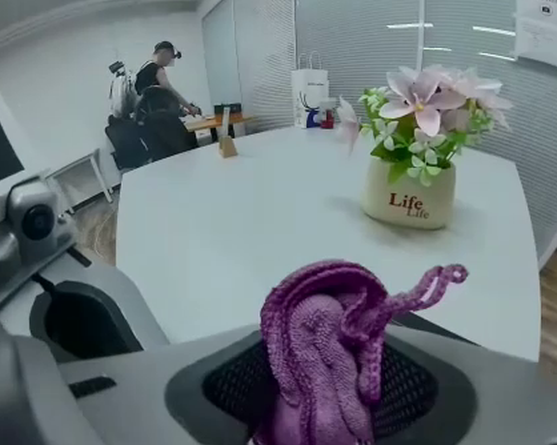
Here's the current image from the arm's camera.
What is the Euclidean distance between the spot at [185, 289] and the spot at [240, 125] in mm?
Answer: 2825 mm.
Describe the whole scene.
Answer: A gripper holds a bunched purple cloth in front of a white table, which has a cream pot of pink and white artificial-looking flowers on it. A white paper bag and a few small items stand near the far edge of the table. In the background, a person in a dark sleeveless top and a cap stands near a wooden table.
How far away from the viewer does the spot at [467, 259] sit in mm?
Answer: 158 mm.
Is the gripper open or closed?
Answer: Closed around a purple cloth.
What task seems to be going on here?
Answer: The gripper seems to be picking up or moving a purple cloth at a white table.
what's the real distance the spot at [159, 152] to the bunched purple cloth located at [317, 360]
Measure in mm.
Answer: 1003 mm.
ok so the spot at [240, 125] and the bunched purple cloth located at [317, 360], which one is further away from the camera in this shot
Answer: The spot at [240, 125].
